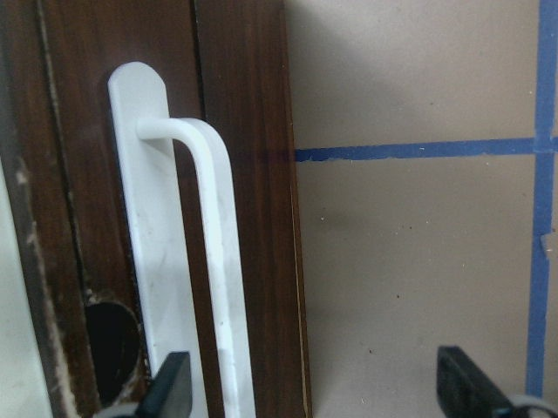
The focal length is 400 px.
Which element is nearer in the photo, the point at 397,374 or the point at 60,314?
the point at 60,314

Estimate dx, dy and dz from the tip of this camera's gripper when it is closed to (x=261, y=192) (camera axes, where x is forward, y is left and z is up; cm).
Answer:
(9.1, 2.5, 6.9)

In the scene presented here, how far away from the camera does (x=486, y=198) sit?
255mm

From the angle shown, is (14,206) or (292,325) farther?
(292,325)

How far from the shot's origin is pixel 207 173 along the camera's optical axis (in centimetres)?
14.5

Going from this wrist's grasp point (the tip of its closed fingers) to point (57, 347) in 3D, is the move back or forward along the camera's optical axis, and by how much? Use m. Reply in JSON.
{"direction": "back", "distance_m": 0.034}

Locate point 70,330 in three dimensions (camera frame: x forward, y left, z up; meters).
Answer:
(0.129, 0.069, -0.040)

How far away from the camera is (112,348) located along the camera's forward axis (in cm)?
14.9

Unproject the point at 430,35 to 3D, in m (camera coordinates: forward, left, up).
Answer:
(0.251, -0.091, 0.107)

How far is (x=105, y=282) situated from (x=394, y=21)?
0.229 m

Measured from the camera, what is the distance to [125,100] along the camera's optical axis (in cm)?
14.5

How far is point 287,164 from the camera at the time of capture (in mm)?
285

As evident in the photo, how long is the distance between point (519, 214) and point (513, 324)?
73mm

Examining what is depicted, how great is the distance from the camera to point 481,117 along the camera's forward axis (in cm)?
24.8

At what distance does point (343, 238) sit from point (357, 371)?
108mm

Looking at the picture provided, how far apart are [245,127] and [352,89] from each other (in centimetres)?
8.9

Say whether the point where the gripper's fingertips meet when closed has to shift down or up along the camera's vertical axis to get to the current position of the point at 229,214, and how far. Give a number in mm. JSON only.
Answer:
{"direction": "up", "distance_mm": 57}

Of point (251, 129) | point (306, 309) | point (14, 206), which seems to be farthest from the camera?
point (306, 309)

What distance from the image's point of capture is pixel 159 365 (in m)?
0.159

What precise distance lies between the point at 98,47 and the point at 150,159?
0.139 feet

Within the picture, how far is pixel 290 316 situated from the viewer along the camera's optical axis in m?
0.295

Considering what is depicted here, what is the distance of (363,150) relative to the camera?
0.281 metres

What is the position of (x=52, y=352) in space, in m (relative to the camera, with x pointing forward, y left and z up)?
(0.125, 0.072, -0.046)

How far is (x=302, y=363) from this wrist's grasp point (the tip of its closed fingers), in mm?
171

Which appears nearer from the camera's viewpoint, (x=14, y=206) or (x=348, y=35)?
(x=14, y=206)

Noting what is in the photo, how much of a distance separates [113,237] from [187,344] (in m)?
0.059

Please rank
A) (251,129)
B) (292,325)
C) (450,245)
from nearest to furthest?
(251,129) < (450,245) < (292,325)
